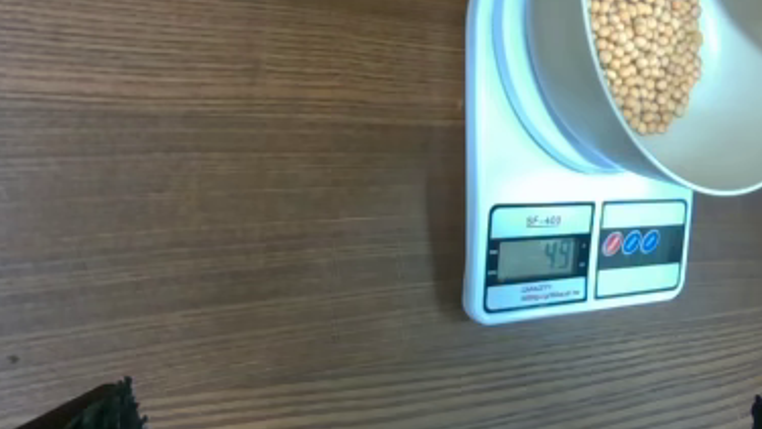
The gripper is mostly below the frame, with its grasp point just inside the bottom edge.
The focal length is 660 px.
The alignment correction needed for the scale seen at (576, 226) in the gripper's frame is 0.060 metres right and 0.099 metres down.
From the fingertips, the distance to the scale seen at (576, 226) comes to 0.263 metres.
